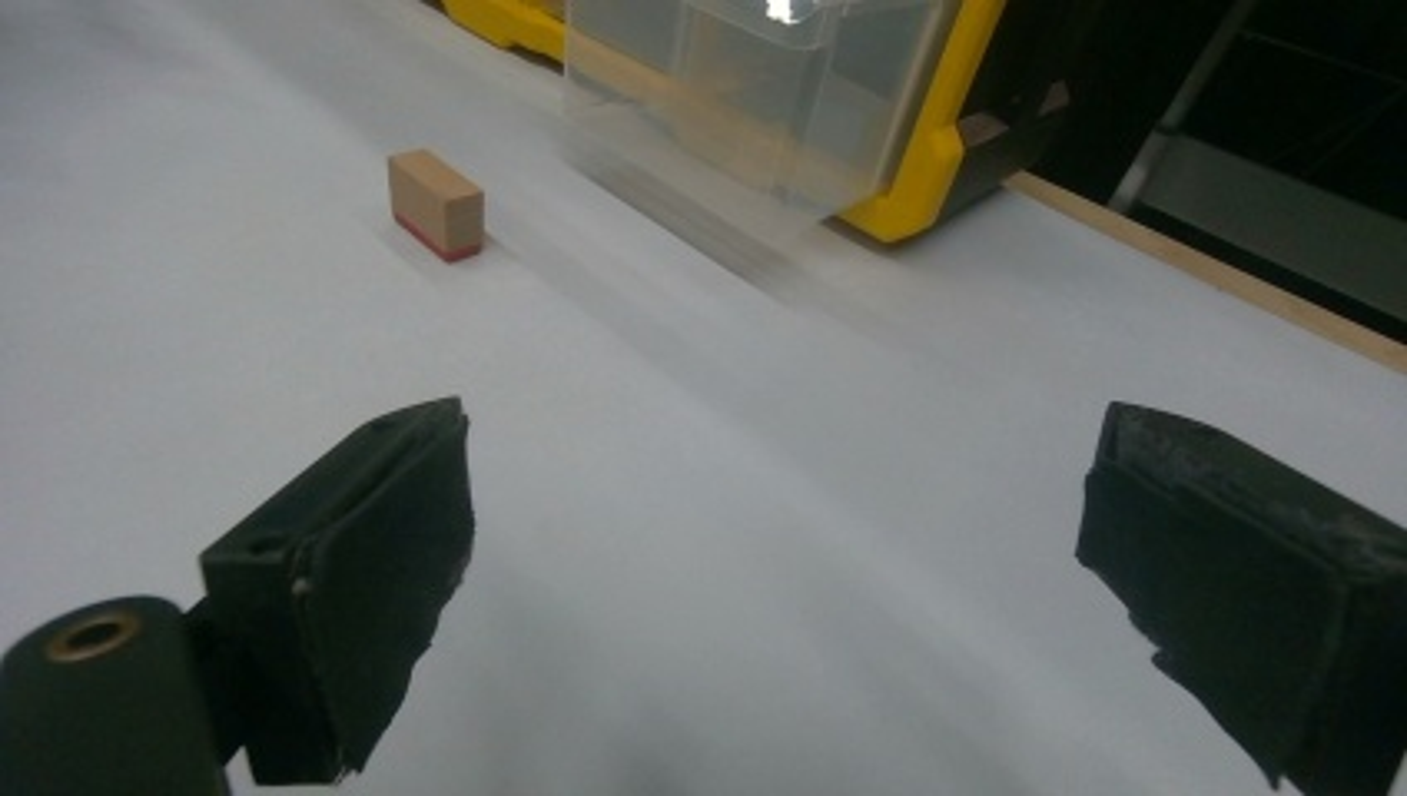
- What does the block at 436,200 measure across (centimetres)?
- about 3.9 cm
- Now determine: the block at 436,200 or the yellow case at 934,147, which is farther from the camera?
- the yellow case
